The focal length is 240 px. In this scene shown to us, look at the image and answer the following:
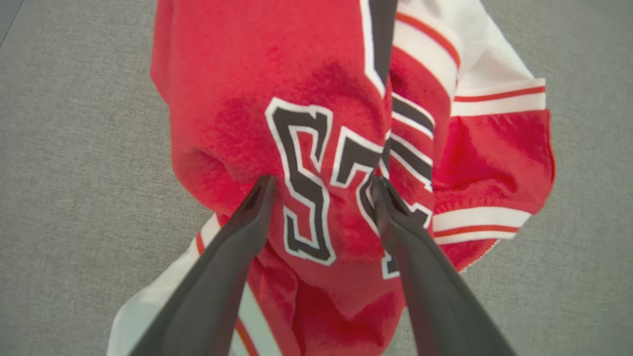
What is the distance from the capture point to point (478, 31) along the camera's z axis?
0.399ft

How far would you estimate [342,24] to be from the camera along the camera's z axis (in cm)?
7.1

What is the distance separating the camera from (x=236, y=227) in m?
0.076

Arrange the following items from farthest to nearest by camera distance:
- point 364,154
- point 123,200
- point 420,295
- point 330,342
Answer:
point 123,200, point 330,342, point 364,154, point 420,295

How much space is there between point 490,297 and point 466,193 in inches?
3.25

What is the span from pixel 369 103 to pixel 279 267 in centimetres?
7.9

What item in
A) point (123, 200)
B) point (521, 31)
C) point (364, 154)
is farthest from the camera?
point (521, 31)

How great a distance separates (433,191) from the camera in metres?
0.138

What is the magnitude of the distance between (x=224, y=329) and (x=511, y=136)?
0.571ft

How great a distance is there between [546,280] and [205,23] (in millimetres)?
251

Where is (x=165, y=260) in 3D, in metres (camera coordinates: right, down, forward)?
(-0.088, 0.053, 0.140)

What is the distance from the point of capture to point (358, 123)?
8.0cm

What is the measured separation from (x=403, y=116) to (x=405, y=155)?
0.015 metres

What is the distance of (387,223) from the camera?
79 millimetres

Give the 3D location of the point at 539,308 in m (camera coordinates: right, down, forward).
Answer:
(0.157, 0.097, 0.161)

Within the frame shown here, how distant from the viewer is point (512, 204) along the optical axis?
0.440 ft

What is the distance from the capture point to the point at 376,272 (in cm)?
9.2

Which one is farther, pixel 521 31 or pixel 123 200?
pixel 521 31

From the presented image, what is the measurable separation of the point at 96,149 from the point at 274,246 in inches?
5.39

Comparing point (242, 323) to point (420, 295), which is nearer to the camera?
point (420, 295)

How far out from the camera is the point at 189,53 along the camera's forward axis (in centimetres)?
7.8

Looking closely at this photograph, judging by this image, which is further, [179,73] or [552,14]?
[552,14]

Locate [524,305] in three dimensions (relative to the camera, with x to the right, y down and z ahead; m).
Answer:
(0.144, 0.093, 0.159)
